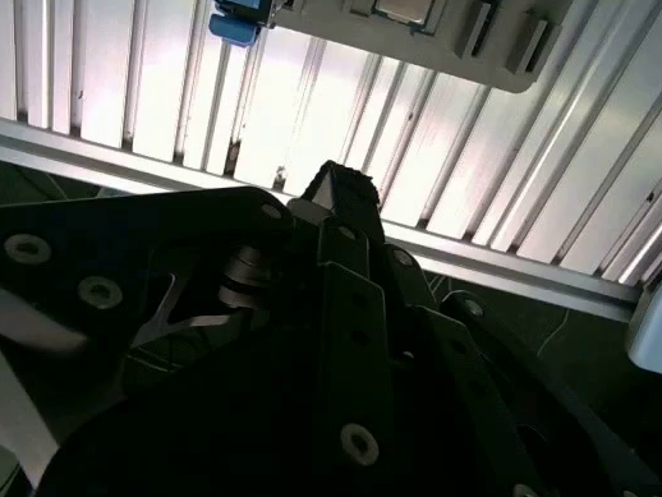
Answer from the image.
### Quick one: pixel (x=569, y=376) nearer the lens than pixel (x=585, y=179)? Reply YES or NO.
NO

